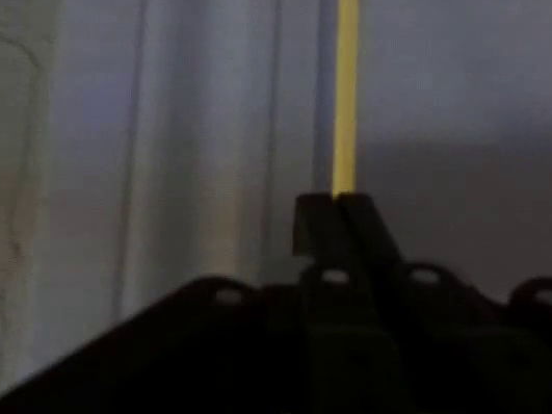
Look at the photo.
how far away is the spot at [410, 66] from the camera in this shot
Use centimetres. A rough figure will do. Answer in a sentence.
The z-distance from the camera to the spot at [410, 66] is 20 centimetres.
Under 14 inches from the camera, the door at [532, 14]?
Yes.
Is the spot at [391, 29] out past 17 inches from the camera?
No.
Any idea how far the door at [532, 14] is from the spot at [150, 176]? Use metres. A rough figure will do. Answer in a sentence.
The vector from the door at [532, 14] to the spot at [150, 176] has a length of 0.11 metres.
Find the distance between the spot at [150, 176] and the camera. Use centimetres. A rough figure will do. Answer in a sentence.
The camera sees the spot at [150, 176] at a depth of 19 centimetres.
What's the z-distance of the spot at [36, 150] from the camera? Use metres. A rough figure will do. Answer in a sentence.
From where the picture was taken, the spot at [36, 150] is about 0.18 metres away.
